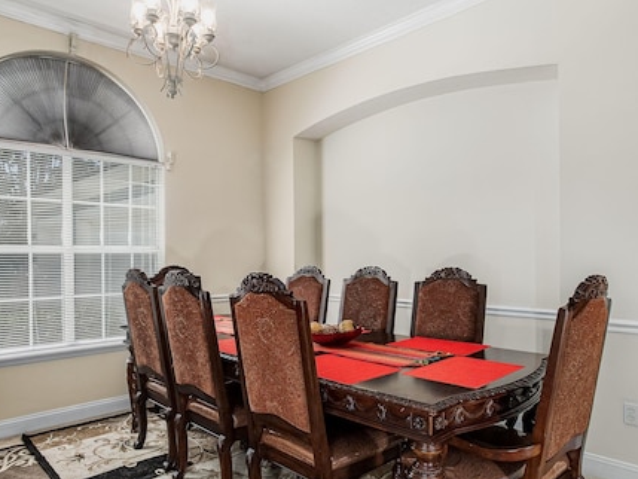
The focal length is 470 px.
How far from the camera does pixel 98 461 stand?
109 inches

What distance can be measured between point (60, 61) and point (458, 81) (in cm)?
297

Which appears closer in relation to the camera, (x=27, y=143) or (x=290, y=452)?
(x=290, y=452)

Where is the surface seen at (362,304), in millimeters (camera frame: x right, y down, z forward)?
(296, 449, 3203)

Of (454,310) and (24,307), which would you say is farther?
(24,307)

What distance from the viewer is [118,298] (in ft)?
12.8

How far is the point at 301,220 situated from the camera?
4571 millimetres

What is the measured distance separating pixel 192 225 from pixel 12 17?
1953 millimetres

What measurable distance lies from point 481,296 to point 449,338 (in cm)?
31

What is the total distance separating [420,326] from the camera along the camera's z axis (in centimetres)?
294

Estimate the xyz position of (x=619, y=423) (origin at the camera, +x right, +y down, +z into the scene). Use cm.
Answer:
(167, 102, 256)

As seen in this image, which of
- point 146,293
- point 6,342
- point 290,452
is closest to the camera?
point 290,452

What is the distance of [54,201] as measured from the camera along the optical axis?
356cm

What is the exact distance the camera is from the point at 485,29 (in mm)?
3215

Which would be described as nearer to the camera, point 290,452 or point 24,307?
point 290,452

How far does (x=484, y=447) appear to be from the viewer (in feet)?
5.28

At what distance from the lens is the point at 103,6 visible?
3.44 meters

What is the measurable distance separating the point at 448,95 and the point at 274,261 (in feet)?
7.24

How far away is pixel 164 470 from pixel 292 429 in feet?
4.22

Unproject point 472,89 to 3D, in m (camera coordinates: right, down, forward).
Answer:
(1.14, -1.10, 3.58)

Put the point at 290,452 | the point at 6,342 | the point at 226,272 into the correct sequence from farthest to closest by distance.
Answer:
1. the point at 226,272
2. the point at 6,342
3. the point at 290,452

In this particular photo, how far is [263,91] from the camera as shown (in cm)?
489

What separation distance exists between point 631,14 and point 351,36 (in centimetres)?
195
